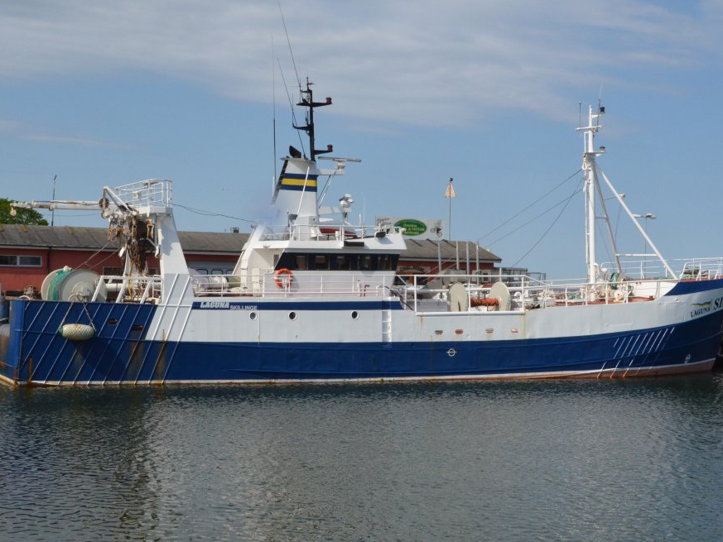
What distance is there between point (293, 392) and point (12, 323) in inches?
355

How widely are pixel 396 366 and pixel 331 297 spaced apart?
3227 mm

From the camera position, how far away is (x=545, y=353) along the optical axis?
3176cm

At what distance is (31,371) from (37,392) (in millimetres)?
906

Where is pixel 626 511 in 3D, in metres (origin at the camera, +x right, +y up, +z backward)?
(4.98, -4.52, -17.17)

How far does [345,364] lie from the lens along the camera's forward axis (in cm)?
3062

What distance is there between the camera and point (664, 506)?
57.6 feet

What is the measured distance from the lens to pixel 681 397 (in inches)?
1135

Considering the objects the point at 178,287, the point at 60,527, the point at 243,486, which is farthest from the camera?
the point at 178,287

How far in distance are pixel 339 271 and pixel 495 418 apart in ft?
29.1

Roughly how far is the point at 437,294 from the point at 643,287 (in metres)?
7.75

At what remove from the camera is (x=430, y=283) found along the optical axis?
112 ft

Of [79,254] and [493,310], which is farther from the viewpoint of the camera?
[79,254]

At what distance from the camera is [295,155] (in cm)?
3332

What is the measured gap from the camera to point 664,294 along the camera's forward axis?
32125 millimetres

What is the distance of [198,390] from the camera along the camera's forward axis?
94.5 feet

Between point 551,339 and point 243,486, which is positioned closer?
point 243,486

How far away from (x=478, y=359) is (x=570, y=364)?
3.32 meters

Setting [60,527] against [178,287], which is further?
[178,287]

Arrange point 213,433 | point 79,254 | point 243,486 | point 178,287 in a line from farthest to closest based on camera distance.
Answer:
1. point 79,254
2. point 178,287
3. point 213,433
4. point 243,486

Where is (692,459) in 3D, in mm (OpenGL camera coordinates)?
(7604, -4335, -21004)

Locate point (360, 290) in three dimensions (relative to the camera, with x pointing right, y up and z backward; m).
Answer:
(-0.03, -0.66, -31.69)

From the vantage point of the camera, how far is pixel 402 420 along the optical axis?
24698mm
